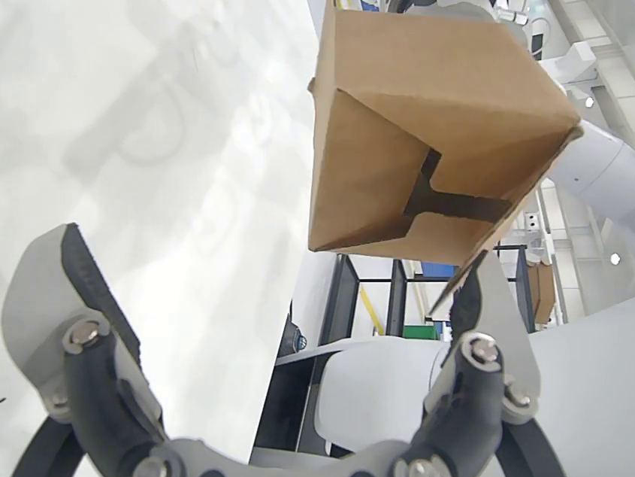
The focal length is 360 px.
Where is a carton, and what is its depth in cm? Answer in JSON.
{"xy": [425, 132], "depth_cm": 12.0}
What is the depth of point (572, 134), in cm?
11.2
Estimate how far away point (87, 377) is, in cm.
7.0
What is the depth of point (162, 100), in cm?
27.4
